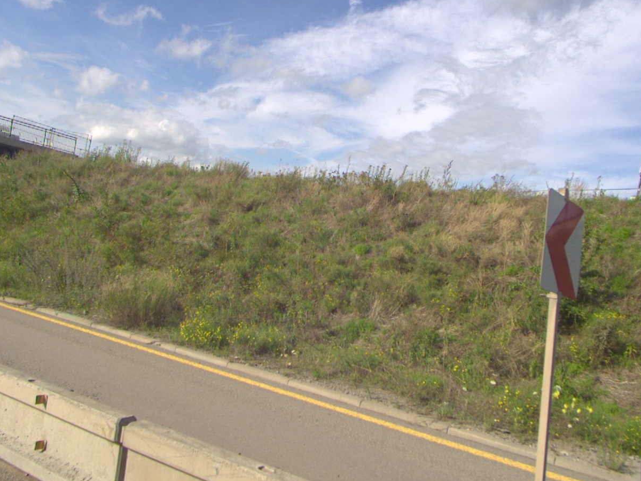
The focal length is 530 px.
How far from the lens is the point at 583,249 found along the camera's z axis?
9.66ft

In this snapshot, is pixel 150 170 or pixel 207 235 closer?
pixel 207 235

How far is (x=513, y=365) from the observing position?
7597mm

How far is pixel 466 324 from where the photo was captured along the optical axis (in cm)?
909

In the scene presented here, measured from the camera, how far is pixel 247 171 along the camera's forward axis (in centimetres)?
2042

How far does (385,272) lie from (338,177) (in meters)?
6.47

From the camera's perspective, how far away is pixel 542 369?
6.67 meters

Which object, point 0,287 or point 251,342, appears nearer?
point 251,342

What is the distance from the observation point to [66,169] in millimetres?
23858

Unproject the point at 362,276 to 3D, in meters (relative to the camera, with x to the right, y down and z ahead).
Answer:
(0.92, 0.75, 11.49)

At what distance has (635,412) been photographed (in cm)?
664

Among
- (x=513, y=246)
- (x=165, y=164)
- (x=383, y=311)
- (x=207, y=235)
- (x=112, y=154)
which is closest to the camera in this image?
(x=383, y=311)

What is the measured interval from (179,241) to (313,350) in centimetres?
866

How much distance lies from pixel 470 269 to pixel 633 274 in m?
2.89

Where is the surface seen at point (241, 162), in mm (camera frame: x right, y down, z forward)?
(-2978, -2841, 20111)

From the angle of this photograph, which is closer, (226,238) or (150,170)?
(226,238)

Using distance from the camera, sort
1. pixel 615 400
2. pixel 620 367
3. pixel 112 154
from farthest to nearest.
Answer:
pixel 112 154 → pixel 620 367 → pixel 615 400

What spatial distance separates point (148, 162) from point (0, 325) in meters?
19.7

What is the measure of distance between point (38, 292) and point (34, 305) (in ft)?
5.30

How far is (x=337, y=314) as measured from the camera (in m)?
10.5

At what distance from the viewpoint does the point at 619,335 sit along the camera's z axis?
799 centimetres

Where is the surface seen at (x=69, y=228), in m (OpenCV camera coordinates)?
(-8.48, -0.38, 17.96)

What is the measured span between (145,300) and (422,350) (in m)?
4.41
